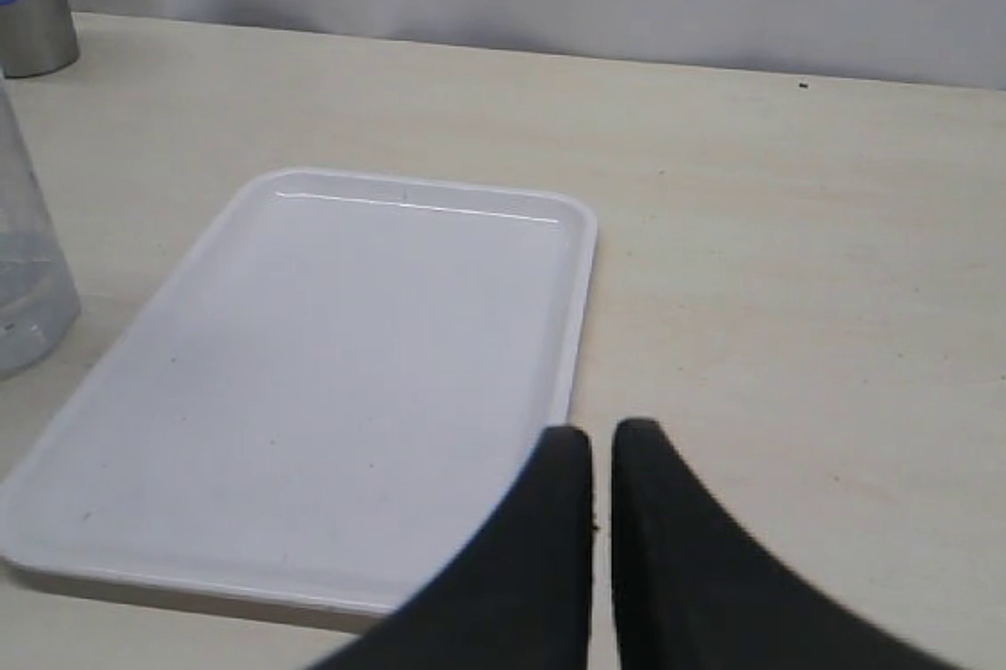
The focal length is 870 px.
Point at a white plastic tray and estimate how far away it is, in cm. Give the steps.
Location: (338, 384)
Edge pixels: (103, 358), (563, 418)
Size in pixels = √((563 − 103)² + (418 − 358)²) = 464 px
True size ≈ 20.7 cm
Depth = focal length × true size / size in pixels = 870 × 20.7 / 464 = 38.8 cm
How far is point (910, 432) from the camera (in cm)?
38.9
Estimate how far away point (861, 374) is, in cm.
41.8
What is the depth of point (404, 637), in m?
0.066
